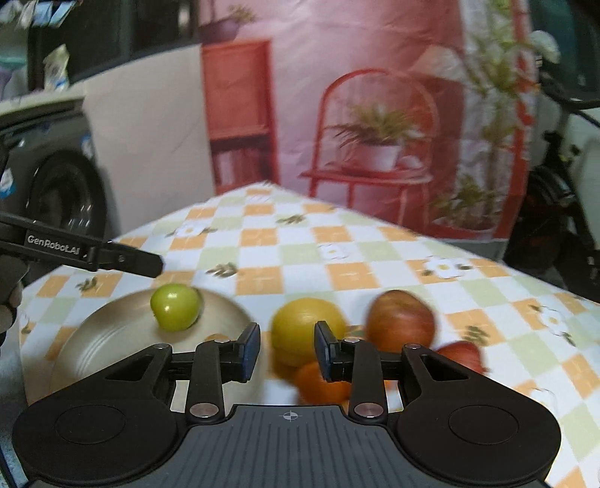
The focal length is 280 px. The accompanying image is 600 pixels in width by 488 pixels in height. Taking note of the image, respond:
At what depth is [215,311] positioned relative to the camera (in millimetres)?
259

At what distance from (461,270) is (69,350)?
47.3cm

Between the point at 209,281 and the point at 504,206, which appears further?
the point at 504,206

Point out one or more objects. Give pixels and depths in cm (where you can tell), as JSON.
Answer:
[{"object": "small brown fruit", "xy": [215, 336]}, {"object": "red apple", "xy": [399, 319], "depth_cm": 19.0}, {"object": "small orange fruit", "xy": [322, 380]}, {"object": "washing machine", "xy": [56, 187], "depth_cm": 84.9}, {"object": "plate", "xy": [112, 338], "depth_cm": 23.9}]

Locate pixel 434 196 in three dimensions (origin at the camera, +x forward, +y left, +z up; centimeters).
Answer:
(89.1, -52.9, 24.0)

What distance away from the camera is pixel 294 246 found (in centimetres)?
39.6

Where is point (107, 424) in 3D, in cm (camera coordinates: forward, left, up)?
(4.4, 4.0, -3.5)

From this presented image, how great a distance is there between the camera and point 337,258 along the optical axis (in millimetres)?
366

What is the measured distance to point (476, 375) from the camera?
0.205 ft

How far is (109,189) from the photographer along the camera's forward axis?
111.2 centimetres

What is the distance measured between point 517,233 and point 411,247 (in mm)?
1071

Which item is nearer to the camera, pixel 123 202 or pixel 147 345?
pixel 147 345

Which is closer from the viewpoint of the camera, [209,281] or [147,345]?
[147,345]

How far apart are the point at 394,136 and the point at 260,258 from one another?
683mm

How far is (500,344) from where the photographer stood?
217 millimetres

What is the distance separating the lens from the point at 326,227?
446 millimetres

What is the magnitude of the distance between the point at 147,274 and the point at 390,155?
0.84 m

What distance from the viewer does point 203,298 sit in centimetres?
26.6
